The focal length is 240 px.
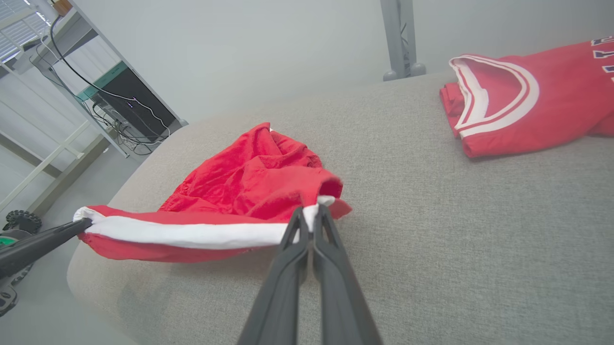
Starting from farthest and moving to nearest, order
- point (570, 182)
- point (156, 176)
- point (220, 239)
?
1. point (156, 176)
2. point (570, 182)
3. point (220, 239)

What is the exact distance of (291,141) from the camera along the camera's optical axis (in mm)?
328

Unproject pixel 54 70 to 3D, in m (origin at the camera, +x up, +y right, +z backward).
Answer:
(0.646, -1.338, -1.180)

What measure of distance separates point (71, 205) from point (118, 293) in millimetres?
1876

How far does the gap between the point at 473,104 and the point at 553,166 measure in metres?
0.10

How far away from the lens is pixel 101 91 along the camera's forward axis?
4.298 ft

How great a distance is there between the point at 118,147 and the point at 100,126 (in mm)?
172

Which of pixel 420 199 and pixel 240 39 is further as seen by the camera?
pixel 240 39

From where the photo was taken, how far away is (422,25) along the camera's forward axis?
56.4 cm

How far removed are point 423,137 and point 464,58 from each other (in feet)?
0.44

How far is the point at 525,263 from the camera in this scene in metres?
0.18

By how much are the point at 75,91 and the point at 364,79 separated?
1.65 meters

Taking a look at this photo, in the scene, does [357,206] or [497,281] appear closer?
[497,281]

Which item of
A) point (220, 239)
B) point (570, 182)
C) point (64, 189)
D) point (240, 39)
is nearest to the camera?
point (220, 239)

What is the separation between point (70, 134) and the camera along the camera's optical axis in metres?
1.88

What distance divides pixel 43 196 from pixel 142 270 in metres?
2.25

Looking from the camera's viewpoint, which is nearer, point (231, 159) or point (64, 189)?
point (231, 159)

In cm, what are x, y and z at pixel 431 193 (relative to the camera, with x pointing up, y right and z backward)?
(-0.2, 12.6, -23.8)

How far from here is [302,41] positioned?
2.209 feet

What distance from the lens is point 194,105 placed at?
1015 mm

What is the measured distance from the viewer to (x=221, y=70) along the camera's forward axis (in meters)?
0.83

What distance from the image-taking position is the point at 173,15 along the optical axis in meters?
0.72

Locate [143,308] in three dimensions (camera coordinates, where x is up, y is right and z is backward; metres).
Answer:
(-0.166, -0.231, -0.328)
